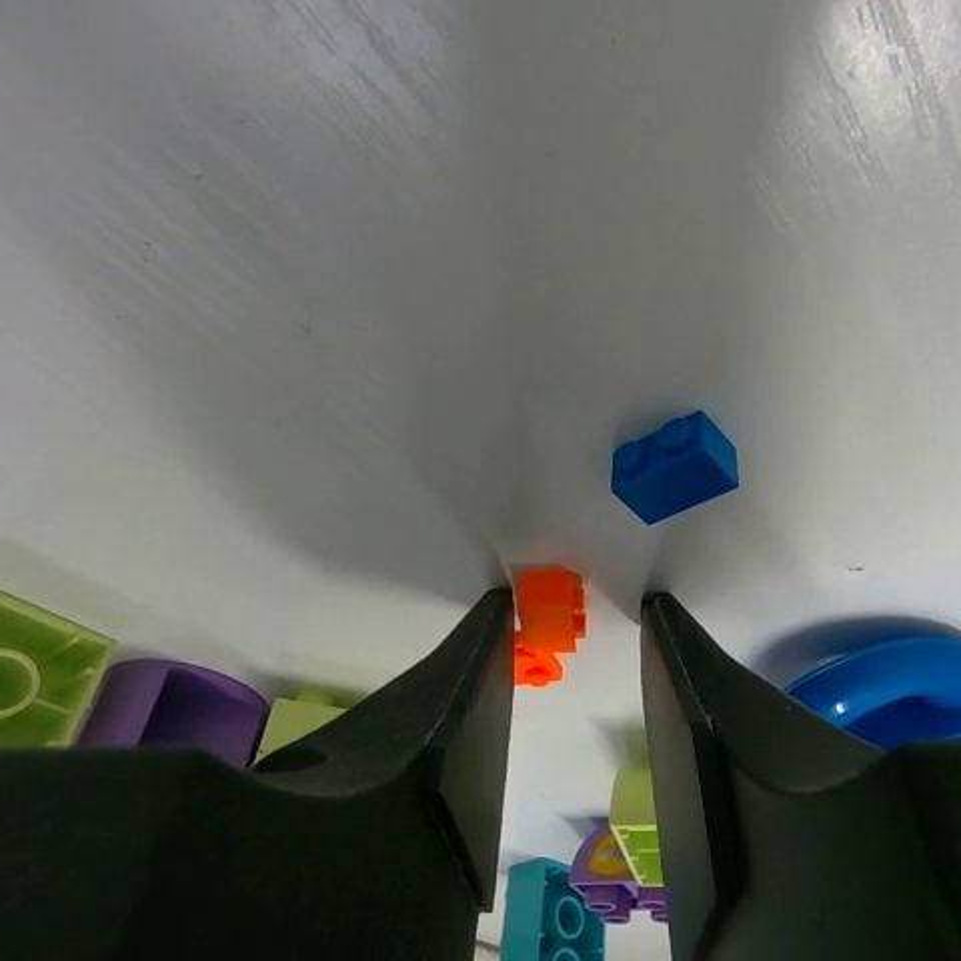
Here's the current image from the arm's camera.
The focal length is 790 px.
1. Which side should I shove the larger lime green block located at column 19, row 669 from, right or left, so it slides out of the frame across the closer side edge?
right
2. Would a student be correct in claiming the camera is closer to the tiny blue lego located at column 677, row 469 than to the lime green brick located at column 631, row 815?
yes
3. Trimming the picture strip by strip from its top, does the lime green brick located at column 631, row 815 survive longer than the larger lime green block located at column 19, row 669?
yes
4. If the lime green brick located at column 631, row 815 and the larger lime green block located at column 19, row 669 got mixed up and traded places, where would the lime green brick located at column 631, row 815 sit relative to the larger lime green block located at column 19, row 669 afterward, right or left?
left
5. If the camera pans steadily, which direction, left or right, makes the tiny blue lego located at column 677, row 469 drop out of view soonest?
left
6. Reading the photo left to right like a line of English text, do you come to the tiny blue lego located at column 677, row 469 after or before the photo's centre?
after
